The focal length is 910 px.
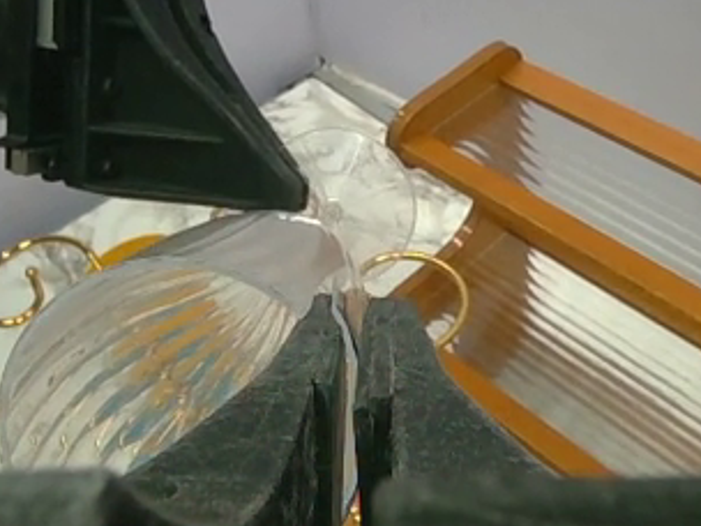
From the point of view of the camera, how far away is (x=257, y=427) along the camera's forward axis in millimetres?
93

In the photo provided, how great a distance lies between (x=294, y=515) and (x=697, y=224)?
1.513 ft

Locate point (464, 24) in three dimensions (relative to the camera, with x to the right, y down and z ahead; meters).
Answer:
(0.108, -0.226, 0.842)

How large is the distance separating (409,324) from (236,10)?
37.20 inches

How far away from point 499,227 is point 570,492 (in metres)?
0.611

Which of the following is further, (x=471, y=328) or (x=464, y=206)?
(x=464, y=206)

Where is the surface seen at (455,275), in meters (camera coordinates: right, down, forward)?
(0.072, 0.008, 0.624)

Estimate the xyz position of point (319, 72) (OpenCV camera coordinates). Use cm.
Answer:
(-3.7, -23.1, 109.6)

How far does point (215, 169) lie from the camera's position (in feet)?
1.085

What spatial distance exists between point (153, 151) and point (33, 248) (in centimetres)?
66.8

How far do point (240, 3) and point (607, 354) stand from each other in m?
0.566

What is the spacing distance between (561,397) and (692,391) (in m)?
0.103

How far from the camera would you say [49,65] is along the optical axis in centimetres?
32.4

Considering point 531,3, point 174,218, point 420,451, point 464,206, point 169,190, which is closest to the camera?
point 420,451

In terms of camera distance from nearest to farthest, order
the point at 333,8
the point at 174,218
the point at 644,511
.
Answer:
1. the point at 644,511
2. the point at 174,218
3. the point at 333,8

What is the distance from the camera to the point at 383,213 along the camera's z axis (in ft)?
2.956

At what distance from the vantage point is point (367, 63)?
104.2 centimetres

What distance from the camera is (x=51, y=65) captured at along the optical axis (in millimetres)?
325

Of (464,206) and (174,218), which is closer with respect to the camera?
(464,206)

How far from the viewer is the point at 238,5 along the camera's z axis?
1.014 m

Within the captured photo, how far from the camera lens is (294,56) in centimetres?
110.1

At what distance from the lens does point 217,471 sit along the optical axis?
81 millimetres

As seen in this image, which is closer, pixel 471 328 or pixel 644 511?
pixel 644 511
